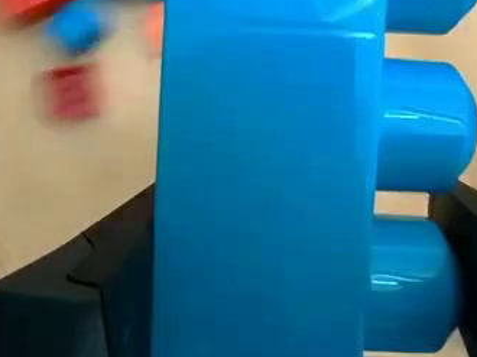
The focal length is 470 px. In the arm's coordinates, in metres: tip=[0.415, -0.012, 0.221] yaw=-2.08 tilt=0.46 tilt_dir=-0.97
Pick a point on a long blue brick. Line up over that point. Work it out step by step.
Long blue brick: pixel (276, 99)
Going straight down, the gripper lands at: (308, 191)
Error right in the picture ≈ -0.016 m
Error up in the picture ≈ 0.019 m
Picture right, in the arm's axes = (cos(yaw), sin(yaw)) = (cos(-2.08), sin(-2.08)) = (-0.487, -0.873)
Picture up, in the arm's axes = (-sin(yaw), cos(yaw)) = (0.873, -0.487)
Move = error right × picture right + error up × picture up = -0.016 × (-0.487, -0.873) + 0.019 × (0.873, -0.487) = (0.024, 0.005) m
Target = tip + move = (0.415, -0.012) + (0.024, 0.005) = (0.439, -0.007) m
Length of the move = √(0.024² + 0.005²) = 0.025 m
Lined up before the move (within 0.02 m)? 0.025 ≥ 0.02, so no
